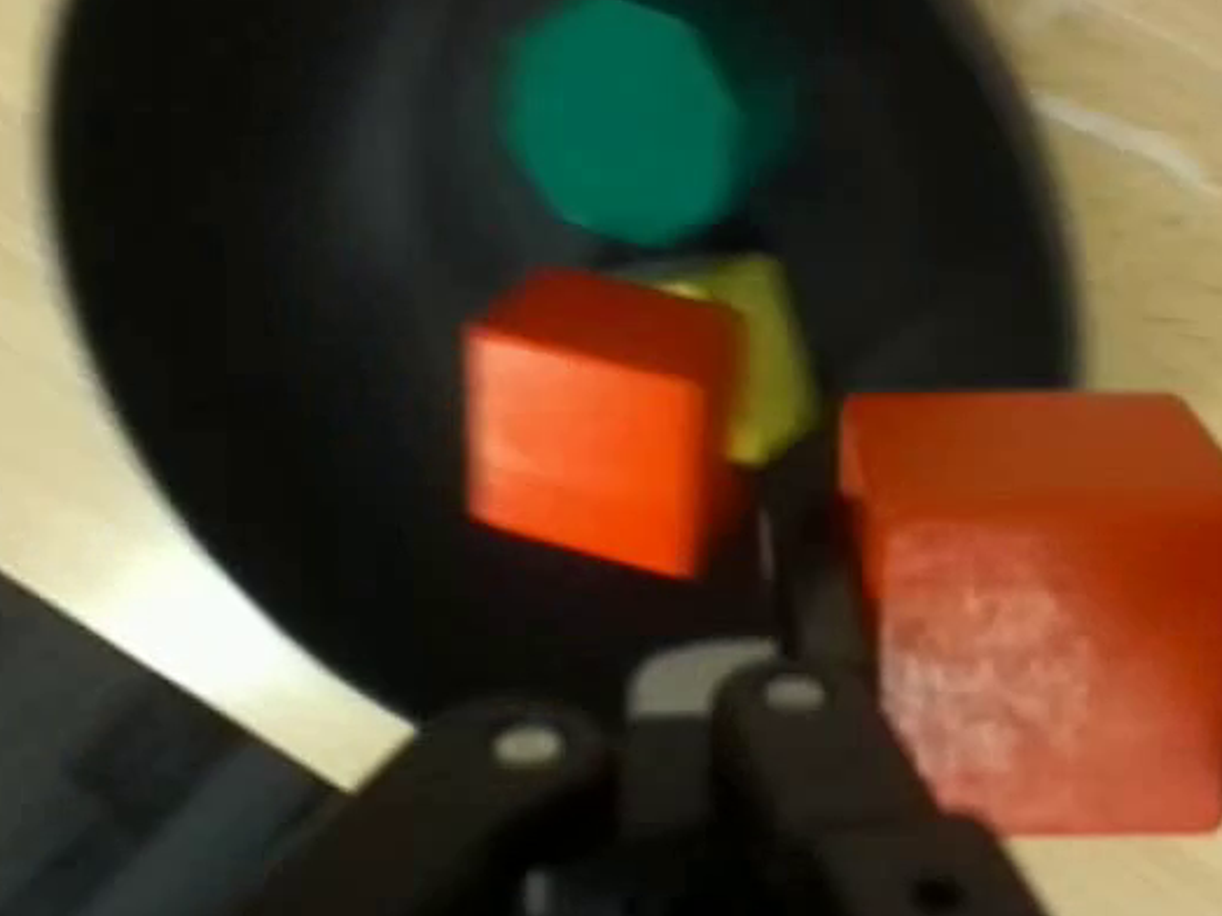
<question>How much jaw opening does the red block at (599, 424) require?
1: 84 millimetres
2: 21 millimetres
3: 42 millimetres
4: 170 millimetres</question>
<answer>3</answer>
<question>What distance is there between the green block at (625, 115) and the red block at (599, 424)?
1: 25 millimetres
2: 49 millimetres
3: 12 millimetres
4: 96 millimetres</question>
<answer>2</answer>
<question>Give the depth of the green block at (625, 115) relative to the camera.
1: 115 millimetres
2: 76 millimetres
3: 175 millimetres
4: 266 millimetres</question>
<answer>4</answer>
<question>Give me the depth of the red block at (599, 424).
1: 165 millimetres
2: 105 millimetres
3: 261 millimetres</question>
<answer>3</answer>
